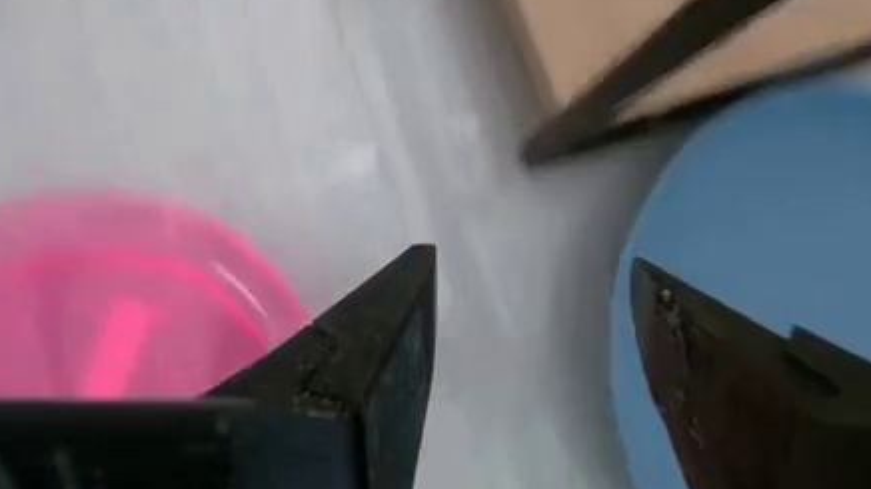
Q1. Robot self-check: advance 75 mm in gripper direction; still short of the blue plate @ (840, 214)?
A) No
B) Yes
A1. B

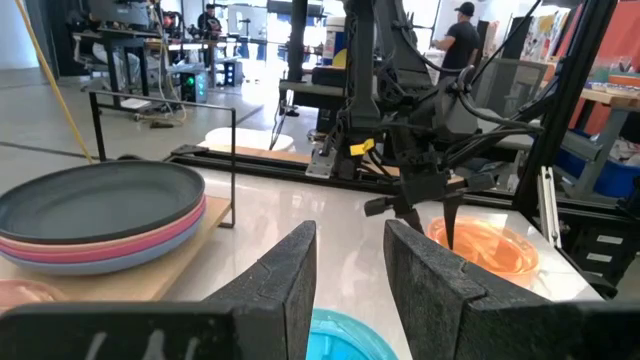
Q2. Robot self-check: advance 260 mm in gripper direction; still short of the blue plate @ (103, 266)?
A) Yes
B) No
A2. B

